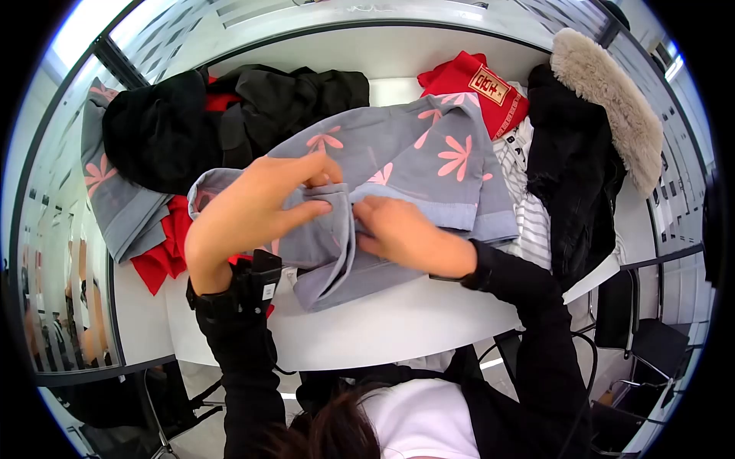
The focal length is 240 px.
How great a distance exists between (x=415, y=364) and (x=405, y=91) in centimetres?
47.4

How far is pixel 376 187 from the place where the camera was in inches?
12.39

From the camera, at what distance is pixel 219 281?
0.160 metres

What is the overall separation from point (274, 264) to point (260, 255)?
0.016 meters

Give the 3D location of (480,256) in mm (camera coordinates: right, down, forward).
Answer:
(129, 32, 232)

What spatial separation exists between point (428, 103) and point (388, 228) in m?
0.264

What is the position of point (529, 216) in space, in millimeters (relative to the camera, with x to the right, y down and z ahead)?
(265, -16, 303)

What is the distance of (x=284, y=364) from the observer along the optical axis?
11.09 inches

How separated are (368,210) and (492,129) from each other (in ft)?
0.907

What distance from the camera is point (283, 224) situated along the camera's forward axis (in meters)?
0.168

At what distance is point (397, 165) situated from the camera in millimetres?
340

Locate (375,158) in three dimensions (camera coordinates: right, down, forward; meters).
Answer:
(0.022, -0.106, 0.355)

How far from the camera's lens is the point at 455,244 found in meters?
0.240

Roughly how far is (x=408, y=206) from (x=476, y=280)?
114 mm

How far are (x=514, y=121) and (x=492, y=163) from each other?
4.80 inches

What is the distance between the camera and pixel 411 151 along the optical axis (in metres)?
0.338

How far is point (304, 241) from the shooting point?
0.278 meters

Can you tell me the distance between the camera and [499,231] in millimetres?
292
